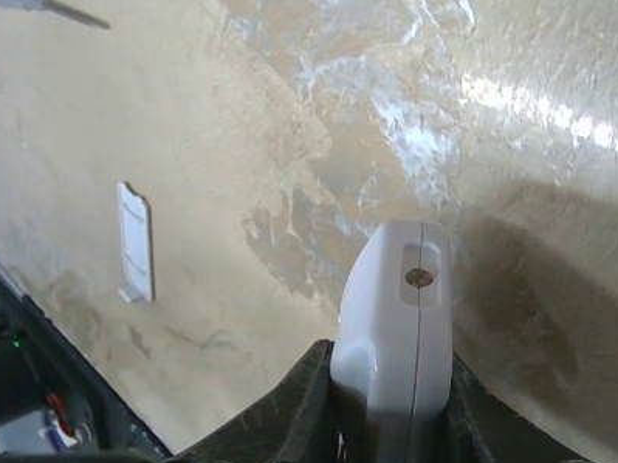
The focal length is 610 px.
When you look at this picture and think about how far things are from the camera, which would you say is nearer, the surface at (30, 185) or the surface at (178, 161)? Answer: The nearer one is the surface at (178, 161).
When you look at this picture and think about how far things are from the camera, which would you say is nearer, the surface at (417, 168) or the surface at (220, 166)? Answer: The nearer one is the surface at (417, 168).
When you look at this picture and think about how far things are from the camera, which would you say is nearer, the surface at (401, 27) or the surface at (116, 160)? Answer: The nearer one is the surface at (401, 27).
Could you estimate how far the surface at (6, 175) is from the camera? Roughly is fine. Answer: 43 cm from the camera.
